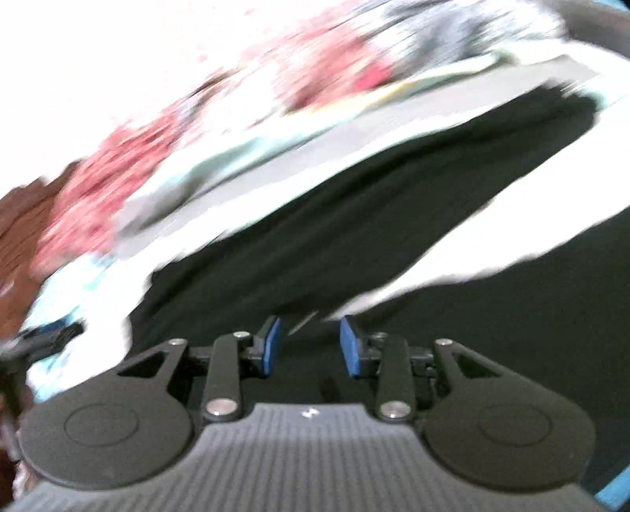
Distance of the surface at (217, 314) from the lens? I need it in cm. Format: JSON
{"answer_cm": 34.4}
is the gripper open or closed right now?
it's open, with a gap between the two fingertips.
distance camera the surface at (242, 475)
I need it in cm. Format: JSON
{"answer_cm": 3.8}
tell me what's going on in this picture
a gripper is facing a spread-out piece of clothing on a pale surface, with rumpled patterned fabric blurred in the background.
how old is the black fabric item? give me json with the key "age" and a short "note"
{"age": null, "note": "can't tell how old it is from a photo"}
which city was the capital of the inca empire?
cusco was the capital of the inca empire.
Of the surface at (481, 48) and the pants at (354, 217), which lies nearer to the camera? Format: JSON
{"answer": "pants at (354, 217)"}
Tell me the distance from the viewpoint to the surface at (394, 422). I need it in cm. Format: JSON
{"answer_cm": 5.2}
